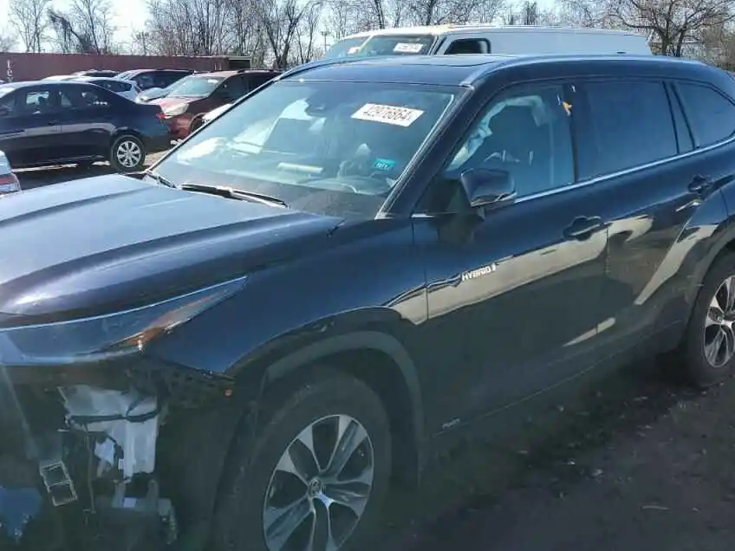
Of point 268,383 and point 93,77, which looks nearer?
point 268,383

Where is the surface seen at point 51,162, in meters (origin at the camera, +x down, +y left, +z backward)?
(-1.86, 5.20, -13.57)

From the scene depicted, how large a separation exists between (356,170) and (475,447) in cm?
167

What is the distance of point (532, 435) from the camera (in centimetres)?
444

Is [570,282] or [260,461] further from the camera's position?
[570,282]

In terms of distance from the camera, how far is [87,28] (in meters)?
71.1

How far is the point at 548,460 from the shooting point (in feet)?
13.7

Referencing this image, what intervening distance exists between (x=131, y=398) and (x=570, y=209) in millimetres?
2301

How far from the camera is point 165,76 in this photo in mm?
29754

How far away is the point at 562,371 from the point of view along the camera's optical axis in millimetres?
3890

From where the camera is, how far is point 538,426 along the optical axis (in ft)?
14.9

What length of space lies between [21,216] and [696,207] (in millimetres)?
3442

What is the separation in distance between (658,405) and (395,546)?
2.18 m

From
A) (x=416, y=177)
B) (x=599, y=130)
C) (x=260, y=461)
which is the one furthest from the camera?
(x=599, y=130)

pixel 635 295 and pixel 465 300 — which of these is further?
pixel 635 295

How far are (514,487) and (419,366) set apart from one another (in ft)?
3.63

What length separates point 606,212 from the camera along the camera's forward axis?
4.02 meters

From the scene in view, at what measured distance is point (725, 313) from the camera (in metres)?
5.11

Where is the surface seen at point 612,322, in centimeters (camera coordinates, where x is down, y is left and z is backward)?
(24, -121, -414)

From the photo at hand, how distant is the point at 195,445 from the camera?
245 cm

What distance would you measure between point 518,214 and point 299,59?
55.4 metres

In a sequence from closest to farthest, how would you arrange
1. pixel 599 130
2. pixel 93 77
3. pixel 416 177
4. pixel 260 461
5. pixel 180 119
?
pixel 260 461, pixel 416 177, pixel 599 130, pixel 180 119, pixel 93 77

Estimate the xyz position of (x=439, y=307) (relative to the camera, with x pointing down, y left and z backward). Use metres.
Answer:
(0.12, -0.27, -3.21)
